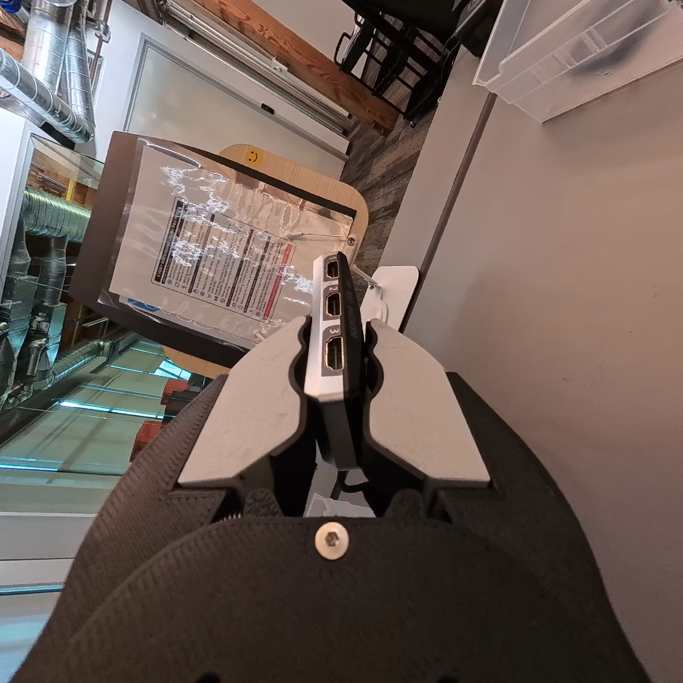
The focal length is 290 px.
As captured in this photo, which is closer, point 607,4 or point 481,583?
point 481,583

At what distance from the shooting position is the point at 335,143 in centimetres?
376.9

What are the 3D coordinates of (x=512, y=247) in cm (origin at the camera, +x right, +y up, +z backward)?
(19.8, 10.9, -33.2)

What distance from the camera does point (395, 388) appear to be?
0.087 m

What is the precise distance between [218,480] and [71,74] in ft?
13.122

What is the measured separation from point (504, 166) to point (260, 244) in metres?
0.348

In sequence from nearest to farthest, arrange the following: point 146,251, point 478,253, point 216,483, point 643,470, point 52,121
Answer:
point 216,483 → point 643,470 → point 478,253 → point 146,251 → point 52,121

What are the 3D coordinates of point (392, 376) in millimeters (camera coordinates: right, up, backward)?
(17, -11, -92)

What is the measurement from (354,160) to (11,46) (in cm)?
333.8

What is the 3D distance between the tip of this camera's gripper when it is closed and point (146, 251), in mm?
403

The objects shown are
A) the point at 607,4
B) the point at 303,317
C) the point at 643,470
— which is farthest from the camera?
the point at 607,4

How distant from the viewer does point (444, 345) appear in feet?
1.260

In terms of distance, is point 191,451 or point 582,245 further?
point 582,245

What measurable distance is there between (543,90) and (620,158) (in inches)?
4.47

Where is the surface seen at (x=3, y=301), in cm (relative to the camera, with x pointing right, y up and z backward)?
(-303.3, 36.3, -257.3)

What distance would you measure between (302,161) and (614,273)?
168.48 inches

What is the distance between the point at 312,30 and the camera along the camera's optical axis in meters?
3.799

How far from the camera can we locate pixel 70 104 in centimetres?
247.3

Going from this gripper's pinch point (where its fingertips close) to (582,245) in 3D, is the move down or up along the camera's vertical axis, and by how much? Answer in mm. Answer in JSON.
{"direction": "up", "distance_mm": 80}

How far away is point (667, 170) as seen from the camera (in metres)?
0.226

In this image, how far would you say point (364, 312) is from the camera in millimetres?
596

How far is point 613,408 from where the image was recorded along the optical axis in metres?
0.215

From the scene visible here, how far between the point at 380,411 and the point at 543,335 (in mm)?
268

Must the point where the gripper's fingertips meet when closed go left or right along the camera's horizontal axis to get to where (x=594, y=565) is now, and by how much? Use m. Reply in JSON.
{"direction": "right", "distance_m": 0.045}

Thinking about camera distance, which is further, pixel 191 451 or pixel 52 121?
pixel 52 121

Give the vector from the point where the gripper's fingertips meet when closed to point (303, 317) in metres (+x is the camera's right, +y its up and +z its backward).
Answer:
(-0.016, 0.001, 0.021)

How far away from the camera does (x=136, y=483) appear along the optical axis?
63mm
